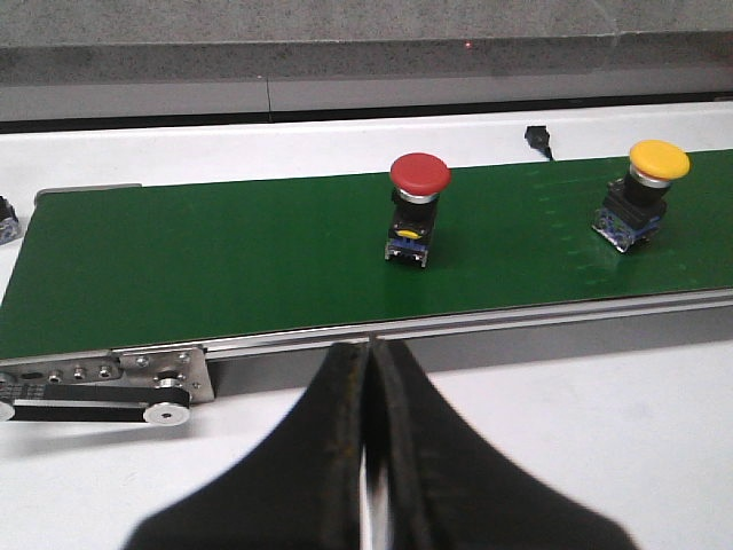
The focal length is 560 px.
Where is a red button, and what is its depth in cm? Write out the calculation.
Pixel: (420, 174)
Edge pixels: (391, 174), (450, 174)
Size in the image = 450 - 391 = 59 px
Real size: about 3.7 cm
Distance from the camera = focal length * real size / size in the image = 560 * 3.7 / 59 = 35.1 cm
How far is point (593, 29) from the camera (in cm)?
59.9
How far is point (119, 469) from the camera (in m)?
0.36
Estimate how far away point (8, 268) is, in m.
0.47
